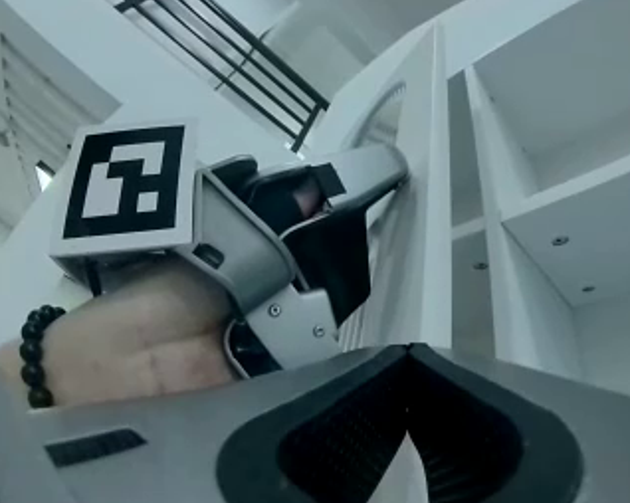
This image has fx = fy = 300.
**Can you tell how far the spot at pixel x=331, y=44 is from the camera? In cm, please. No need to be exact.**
309 centimetres

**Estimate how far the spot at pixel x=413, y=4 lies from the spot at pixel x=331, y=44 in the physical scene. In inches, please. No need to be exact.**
59 inches

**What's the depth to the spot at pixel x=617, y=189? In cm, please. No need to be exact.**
14 centimetres

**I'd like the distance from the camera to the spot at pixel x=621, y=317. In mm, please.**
247 millimetres

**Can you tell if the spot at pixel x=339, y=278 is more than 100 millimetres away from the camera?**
Yes

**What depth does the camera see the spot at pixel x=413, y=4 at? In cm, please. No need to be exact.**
317 centimetres

